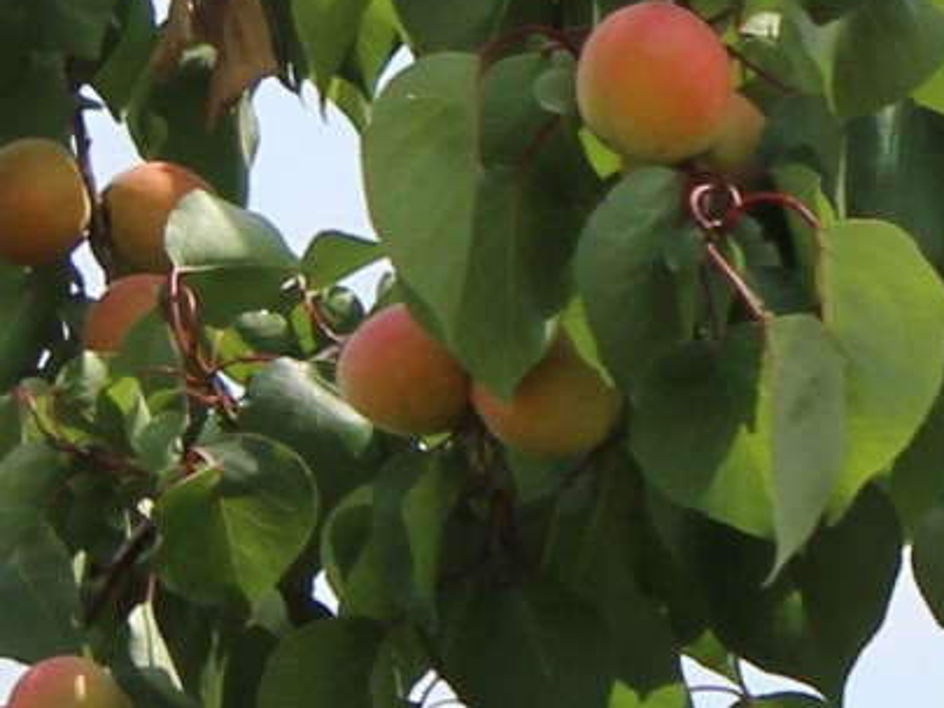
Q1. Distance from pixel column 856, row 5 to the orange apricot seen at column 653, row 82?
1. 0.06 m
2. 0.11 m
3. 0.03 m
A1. 1

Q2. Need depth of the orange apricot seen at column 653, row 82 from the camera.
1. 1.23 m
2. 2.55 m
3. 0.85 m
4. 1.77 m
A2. 1

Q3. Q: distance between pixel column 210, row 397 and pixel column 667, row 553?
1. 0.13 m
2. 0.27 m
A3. 2

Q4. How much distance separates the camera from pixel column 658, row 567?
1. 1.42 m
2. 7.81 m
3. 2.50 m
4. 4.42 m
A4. 1

